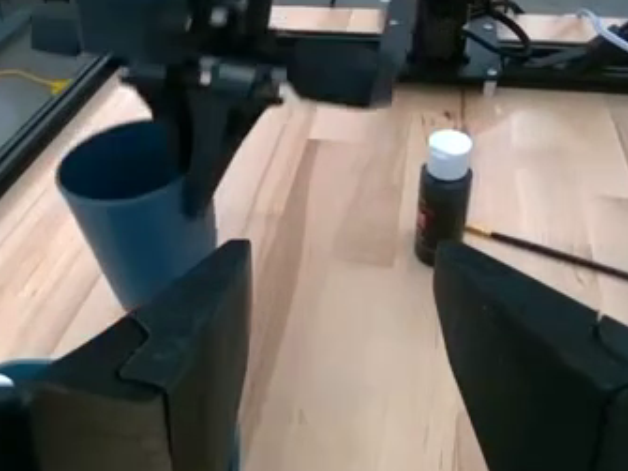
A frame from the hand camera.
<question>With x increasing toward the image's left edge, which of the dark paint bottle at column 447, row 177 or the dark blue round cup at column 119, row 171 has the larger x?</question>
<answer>the dark blue round cup</answer>
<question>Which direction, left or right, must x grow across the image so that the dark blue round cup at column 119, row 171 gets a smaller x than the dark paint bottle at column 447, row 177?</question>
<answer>right</answer>
